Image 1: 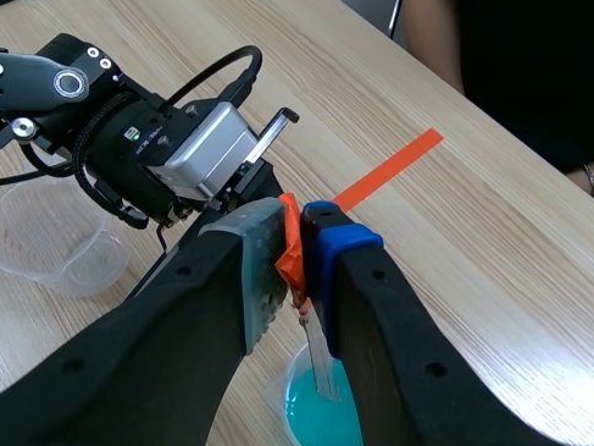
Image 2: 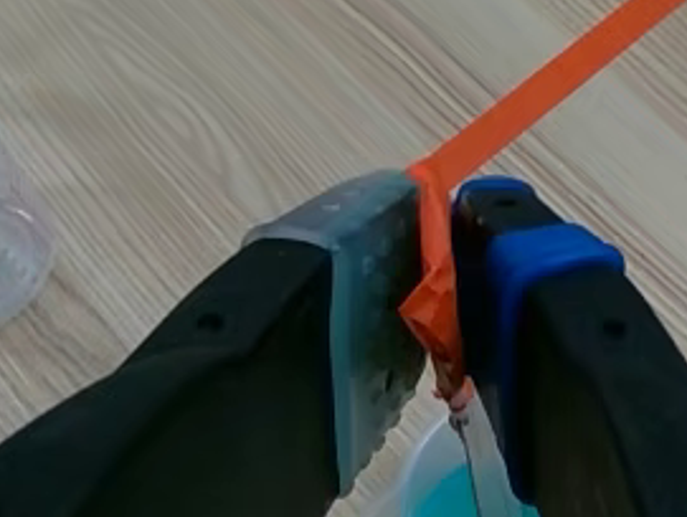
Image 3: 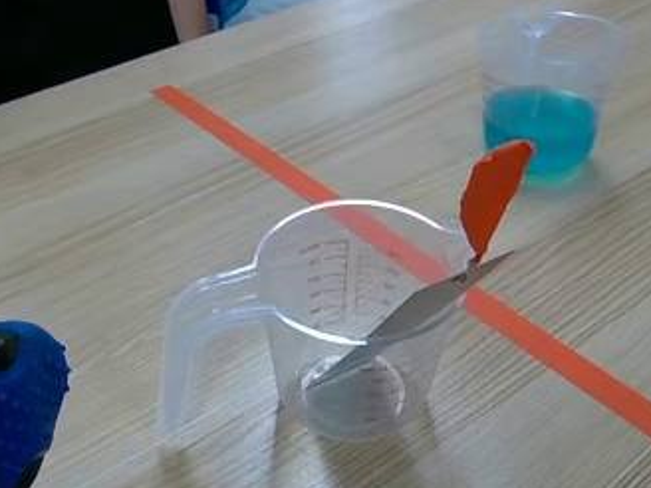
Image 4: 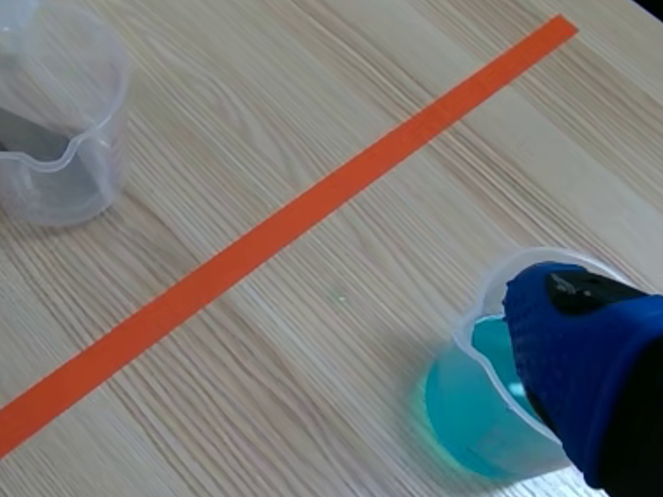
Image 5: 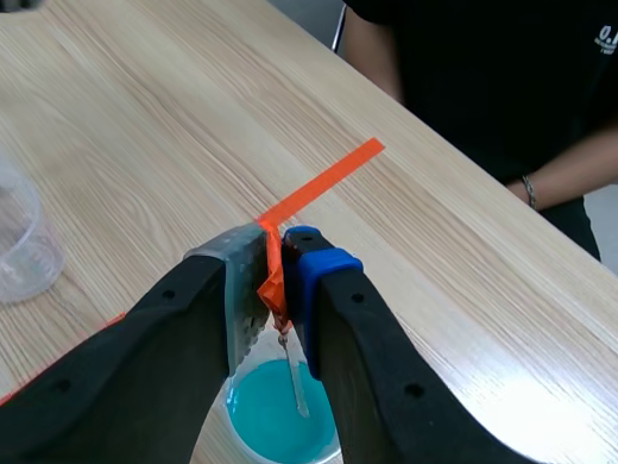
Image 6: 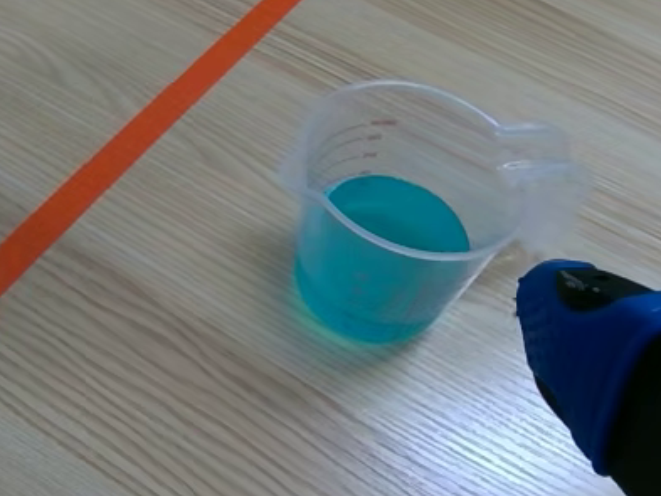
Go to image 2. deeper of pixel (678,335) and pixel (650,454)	pixel (678,335)
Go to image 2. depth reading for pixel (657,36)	46.4 centimetres
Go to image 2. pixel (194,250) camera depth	45.9 centimetres
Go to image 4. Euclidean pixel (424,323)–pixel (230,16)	24.7 centimetres
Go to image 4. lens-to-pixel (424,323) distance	38.2 centimetres
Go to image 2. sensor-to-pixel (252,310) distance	9.4 centimetres
